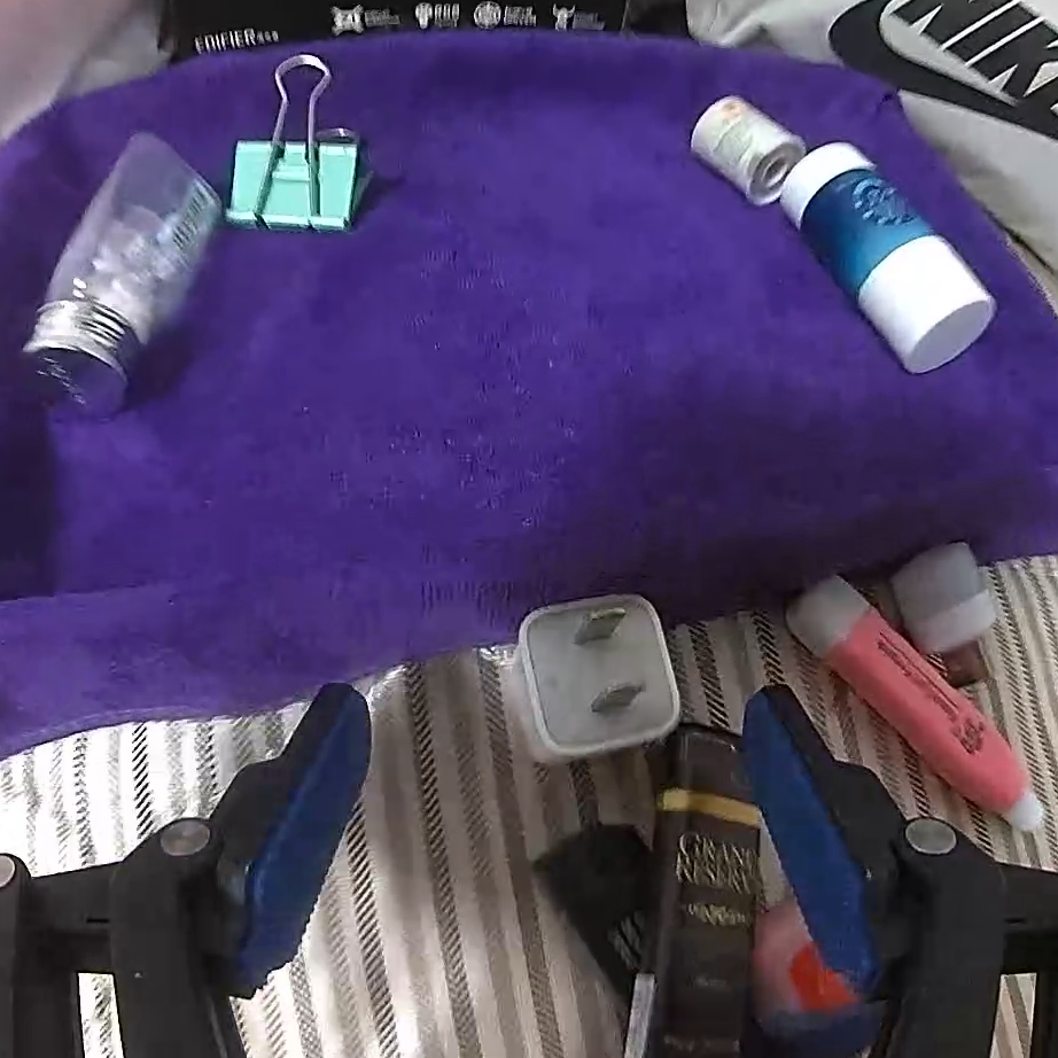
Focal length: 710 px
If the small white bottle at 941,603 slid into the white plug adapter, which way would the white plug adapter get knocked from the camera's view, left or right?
left
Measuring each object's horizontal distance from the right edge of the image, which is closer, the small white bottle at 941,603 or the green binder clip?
the small white bottle
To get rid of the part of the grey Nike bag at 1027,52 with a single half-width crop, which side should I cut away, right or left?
right
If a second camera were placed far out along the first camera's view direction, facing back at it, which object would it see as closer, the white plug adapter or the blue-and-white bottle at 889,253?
the blue-and-white bottle
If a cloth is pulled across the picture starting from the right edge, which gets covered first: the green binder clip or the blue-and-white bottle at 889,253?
the blue-and-white bottle
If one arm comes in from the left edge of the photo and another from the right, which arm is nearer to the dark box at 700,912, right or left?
right
